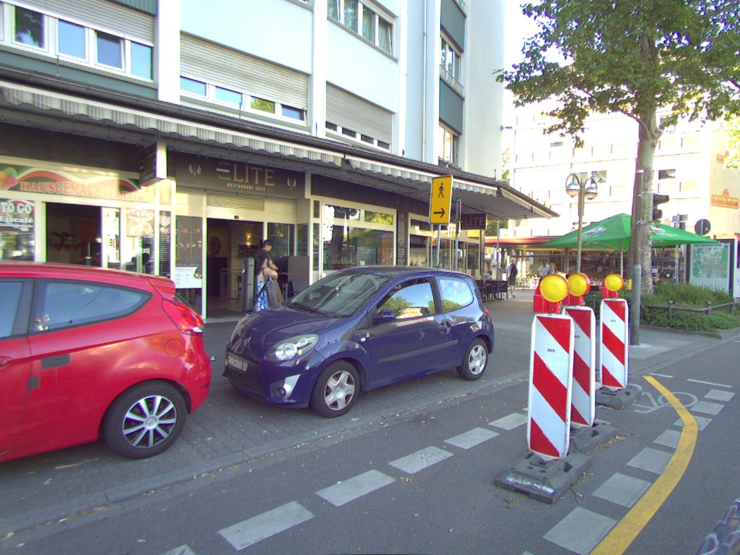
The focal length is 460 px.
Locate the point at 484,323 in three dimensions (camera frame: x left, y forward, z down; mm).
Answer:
(-1573, 6235, 608)

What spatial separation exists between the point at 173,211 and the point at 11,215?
111 inches

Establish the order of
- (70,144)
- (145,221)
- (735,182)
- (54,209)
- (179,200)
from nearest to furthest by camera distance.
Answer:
(70,144)
(145,221)
(179,200)
(54,209)
(735,182)

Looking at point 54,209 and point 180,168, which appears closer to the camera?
point 180,168

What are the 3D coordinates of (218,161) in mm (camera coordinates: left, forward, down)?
(3182, 9699, -2343)

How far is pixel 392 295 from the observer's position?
20.7 feet

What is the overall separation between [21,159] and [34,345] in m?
6.16

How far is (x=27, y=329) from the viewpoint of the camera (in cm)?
314

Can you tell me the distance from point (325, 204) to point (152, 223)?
411 centimetres

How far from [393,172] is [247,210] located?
360cm

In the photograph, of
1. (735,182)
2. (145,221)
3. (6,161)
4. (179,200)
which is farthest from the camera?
(735,182)

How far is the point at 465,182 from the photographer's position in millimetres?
11679

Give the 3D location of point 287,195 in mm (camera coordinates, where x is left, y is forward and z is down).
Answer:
(2052, 11547, -1983)

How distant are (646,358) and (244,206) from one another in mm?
8774

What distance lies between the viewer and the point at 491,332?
6.34 meters

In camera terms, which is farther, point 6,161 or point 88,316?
point 6,161

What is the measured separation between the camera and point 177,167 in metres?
9.16

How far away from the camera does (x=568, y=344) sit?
8796 mm

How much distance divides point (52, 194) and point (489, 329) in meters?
7.51

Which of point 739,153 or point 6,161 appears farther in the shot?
point 739,153

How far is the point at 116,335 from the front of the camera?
3482 mm

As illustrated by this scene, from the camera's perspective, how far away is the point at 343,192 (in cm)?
1204

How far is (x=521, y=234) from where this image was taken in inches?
1282
